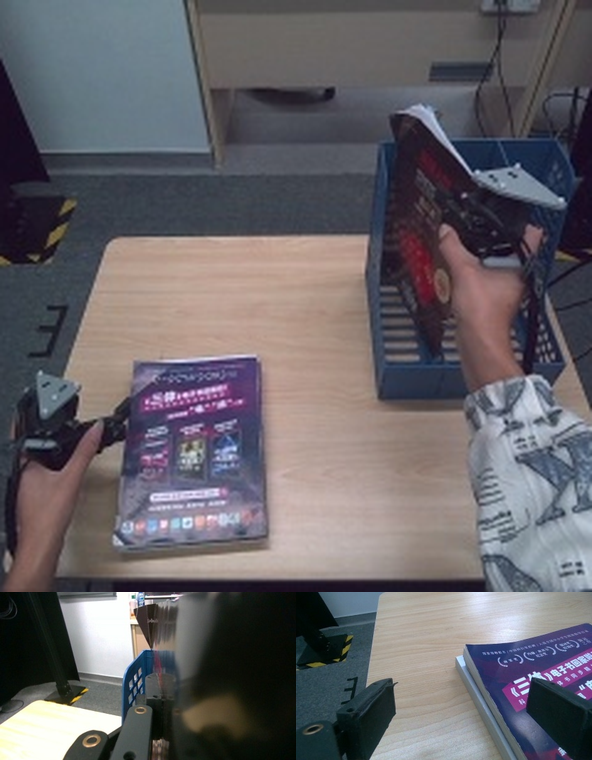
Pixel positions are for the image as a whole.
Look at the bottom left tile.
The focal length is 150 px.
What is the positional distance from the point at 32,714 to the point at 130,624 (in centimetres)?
107.8

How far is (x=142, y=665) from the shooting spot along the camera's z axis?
0.777ft

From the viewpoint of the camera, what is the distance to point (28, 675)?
1427 millimetres

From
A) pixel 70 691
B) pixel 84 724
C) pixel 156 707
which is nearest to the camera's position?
pixel 156 707

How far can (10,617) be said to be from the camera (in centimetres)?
117.8

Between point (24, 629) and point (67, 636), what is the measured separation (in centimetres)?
33.8

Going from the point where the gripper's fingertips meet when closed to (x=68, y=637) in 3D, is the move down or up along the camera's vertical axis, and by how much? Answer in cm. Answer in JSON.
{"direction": "up", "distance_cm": 34.8}

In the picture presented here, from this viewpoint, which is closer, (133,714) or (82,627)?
(133,714)

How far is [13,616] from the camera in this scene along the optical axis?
1.193 m

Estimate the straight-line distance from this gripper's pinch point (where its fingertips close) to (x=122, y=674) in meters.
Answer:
1.575

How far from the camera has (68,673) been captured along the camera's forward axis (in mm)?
1525

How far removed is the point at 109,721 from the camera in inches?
18.77

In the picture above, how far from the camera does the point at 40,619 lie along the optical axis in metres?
1.249

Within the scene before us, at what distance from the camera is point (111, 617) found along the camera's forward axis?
139.8 centimetres

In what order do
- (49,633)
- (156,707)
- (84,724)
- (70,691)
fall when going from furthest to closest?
(70,691), (49,633), (84,724), (156,707)

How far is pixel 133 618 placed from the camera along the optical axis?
1.344 meters

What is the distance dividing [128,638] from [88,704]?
726 mm

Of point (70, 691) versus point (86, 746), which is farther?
point (70, 691)

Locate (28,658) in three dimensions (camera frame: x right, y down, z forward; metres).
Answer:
(-1.089, -0.156, 1.374)

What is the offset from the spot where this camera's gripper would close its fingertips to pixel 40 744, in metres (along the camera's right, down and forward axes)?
(-0.300, 0.182, 0.299)

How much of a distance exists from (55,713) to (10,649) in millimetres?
1157

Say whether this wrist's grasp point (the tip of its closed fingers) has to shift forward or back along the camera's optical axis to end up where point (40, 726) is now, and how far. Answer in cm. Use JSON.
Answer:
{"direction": "forward", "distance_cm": 35.4}

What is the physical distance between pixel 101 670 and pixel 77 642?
0.381 metres

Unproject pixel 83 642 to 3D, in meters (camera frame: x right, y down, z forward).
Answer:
(-0.678, -0.357, 1.599)

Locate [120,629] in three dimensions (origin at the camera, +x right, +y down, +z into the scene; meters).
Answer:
(-0.255, -0.436, 1.425)

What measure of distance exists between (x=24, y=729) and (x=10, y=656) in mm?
1170

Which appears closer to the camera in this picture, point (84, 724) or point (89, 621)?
point (84, 724)
